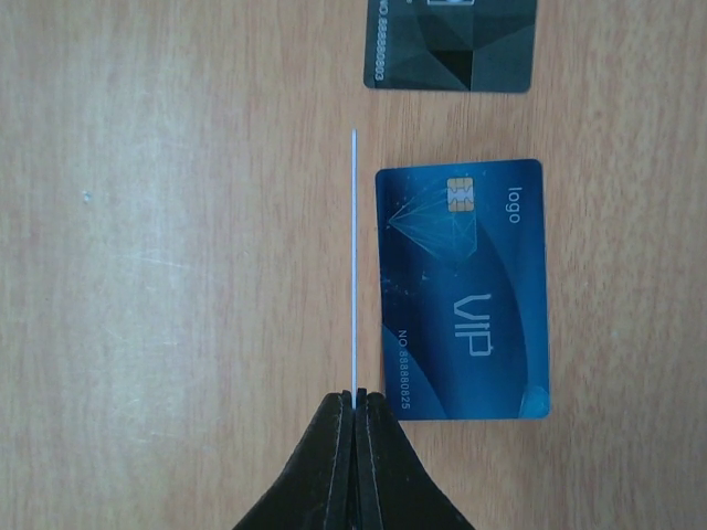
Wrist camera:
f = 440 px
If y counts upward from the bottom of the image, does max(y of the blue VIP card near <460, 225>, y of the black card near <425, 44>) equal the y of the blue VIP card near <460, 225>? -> No.
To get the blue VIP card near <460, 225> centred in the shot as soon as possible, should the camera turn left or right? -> Right.
